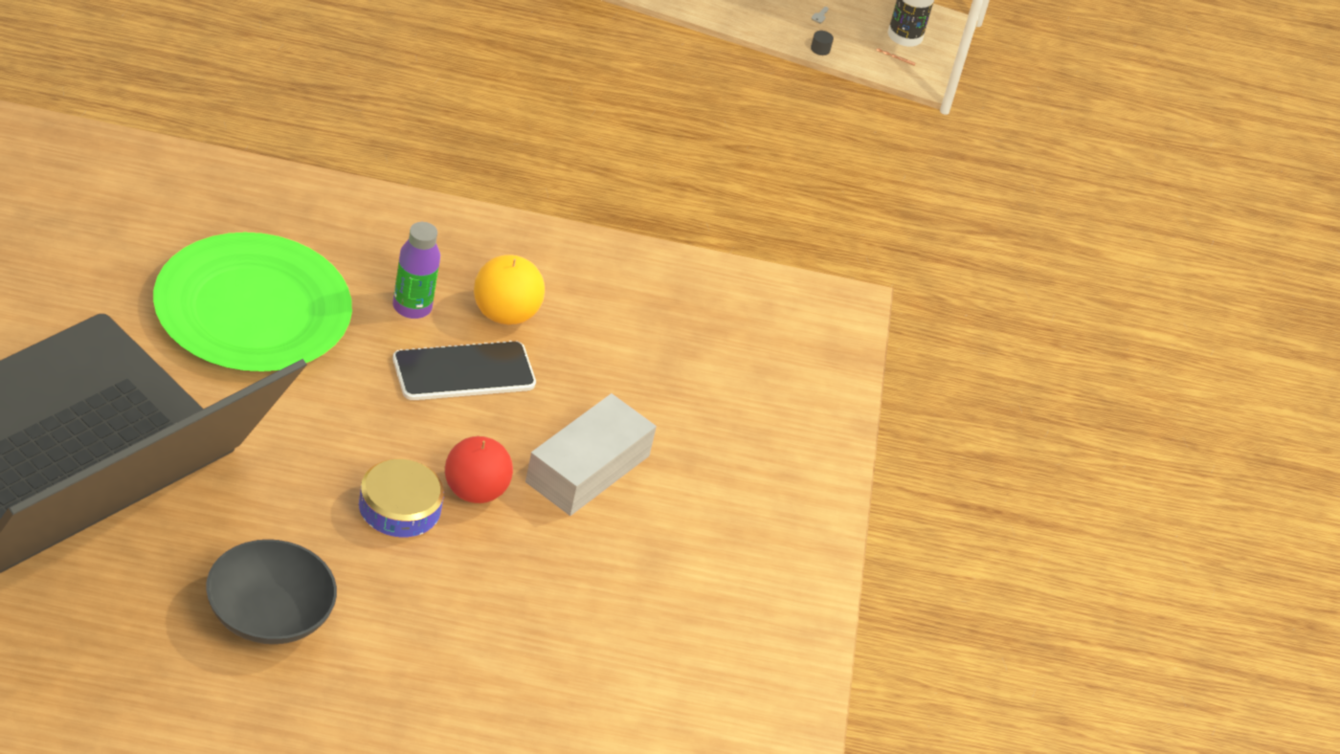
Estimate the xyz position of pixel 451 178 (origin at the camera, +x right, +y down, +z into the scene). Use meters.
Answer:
(-0.319, -0.290, 4.530)

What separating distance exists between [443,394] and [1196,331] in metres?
1.611

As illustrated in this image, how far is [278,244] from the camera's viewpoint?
3431 mm

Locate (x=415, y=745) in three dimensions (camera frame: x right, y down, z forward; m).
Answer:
(-0.245, 0.356, 2.997)

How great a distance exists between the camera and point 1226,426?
4438mm

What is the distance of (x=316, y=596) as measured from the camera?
3091mm

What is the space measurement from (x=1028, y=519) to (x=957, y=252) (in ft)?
1.730

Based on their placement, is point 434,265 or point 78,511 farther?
point 434,265

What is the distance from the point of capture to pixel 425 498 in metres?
3.175

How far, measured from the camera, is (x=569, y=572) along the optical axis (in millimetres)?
3185

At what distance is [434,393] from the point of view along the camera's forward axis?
3.319 metres

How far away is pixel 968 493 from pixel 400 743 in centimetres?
144.2

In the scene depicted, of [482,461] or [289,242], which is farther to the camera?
[289,242]

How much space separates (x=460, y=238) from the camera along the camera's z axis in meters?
3.507

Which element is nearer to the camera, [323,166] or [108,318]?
[108,318]

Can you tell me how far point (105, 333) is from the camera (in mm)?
3294

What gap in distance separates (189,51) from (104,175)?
1180 millimetres
